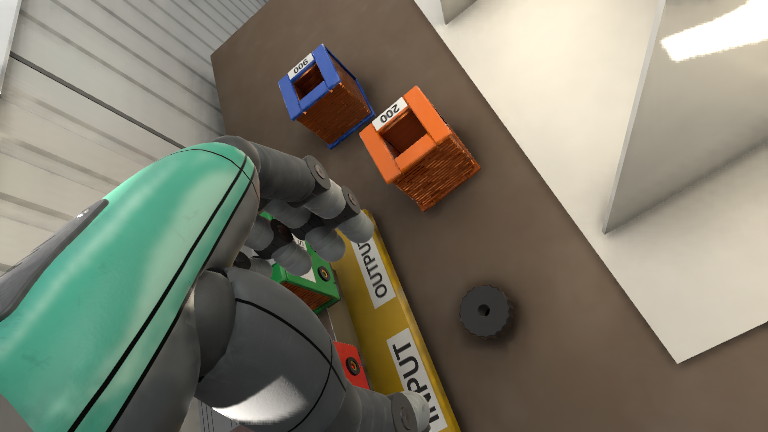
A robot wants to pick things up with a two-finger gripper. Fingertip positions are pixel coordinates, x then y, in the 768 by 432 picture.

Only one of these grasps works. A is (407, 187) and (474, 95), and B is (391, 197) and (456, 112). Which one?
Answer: B

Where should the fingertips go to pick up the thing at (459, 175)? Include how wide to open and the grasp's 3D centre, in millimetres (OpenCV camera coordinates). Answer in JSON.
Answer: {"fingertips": [[381, 182], [461, 117]], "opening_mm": 80, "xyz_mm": [29, -51, 362]}

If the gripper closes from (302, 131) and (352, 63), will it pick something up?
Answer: Yes

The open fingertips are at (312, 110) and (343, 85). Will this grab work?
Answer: No

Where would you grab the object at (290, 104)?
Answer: [[297, 123], [358, 71]]

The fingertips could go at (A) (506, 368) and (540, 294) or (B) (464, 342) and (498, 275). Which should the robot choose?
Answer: B

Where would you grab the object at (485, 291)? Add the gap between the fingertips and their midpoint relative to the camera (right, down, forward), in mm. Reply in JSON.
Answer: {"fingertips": [[472, 351], [508, 276]], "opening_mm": 57, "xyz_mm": [73, 66, 314]}

